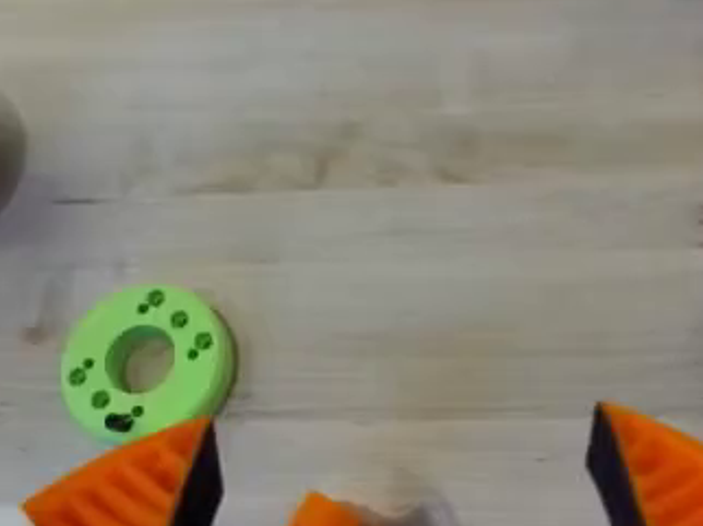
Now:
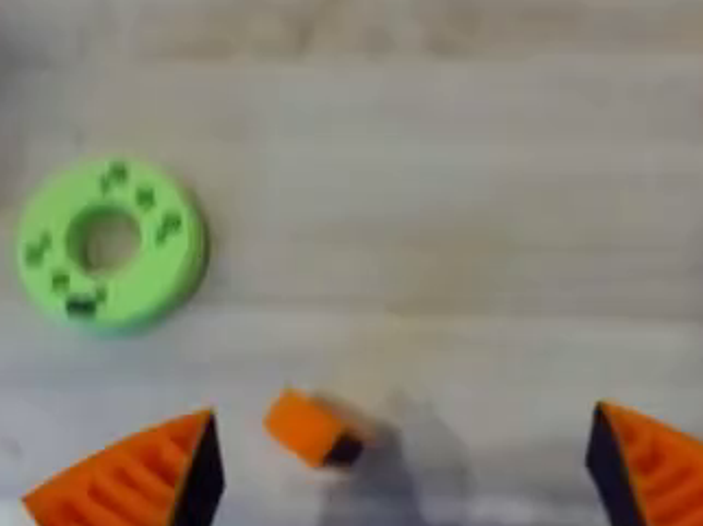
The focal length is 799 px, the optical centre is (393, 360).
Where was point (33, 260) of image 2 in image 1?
[76, 380]
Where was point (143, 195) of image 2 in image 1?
[177, 317]
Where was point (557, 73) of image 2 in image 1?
[551, 193]
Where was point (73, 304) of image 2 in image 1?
[111, 421]
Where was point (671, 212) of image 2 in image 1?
[665, 313]
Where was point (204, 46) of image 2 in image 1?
[231, 185]
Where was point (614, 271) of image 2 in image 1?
[615, 370]
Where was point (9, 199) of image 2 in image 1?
[56, 326]
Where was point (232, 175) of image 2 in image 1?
[257, 297]
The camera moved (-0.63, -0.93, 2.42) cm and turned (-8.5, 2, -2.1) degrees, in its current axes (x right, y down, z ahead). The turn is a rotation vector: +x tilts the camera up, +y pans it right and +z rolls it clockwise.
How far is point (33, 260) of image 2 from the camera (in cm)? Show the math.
In image 1: (76, 380)
Lens distortion: small
With the camera's turn undone = (76, 380) rotated by (8.5, -2, 2.1) degrees = (42, 248)
Parallax in y = 248 - 260 = -12 px
Pixels from centre = 248 - 360 = -112 px
Depth = (focal length * move down - pixels from centre * move ahead) / parallax = (799 * (-0.93) - (-112) * 2.42) / (-12) = (-743.07 - (-271.04)) / (-12) = -472.03 / (-12) = 39.3 cm
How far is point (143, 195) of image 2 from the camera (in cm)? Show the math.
In image 1: (177, 317)
Lens distortion: small
With the camera's turn undone = (177, 317) rotated by (8.5, -2, 2.1) degrees = (146, 186)
Parallax in y = 186 - 195 = -9 px, too small to triangulate
Estimated depth ≈ 38.7 cm
